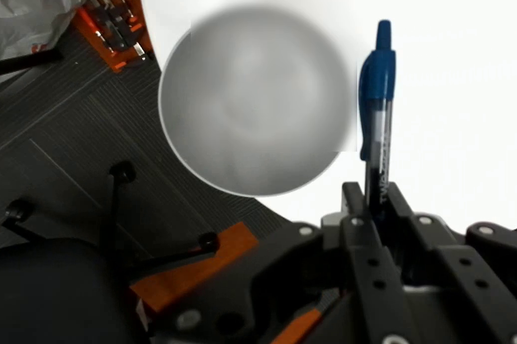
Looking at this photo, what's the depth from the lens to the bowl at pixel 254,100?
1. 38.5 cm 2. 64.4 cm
1. 38.5 cm
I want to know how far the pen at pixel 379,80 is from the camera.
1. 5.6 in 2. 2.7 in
1. 5.6 in
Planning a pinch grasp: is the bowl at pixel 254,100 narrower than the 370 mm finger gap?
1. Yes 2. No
1. Yes
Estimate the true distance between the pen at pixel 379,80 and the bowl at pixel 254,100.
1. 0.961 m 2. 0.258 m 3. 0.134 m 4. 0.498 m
2. 0.258 m
